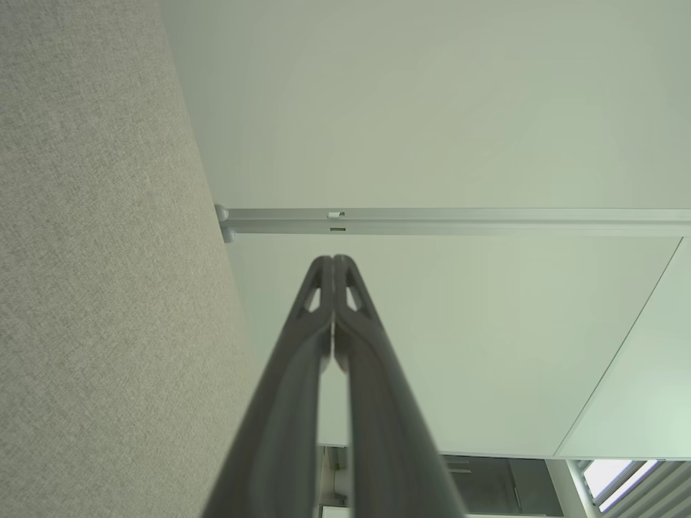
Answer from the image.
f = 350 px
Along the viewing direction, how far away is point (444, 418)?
1.134 meters
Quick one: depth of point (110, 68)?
0.206 meters
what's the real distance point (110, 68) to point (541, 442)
1.435 meters
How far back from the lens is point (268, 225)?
0.739 meters
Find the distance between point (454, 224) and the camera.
0.717 meters
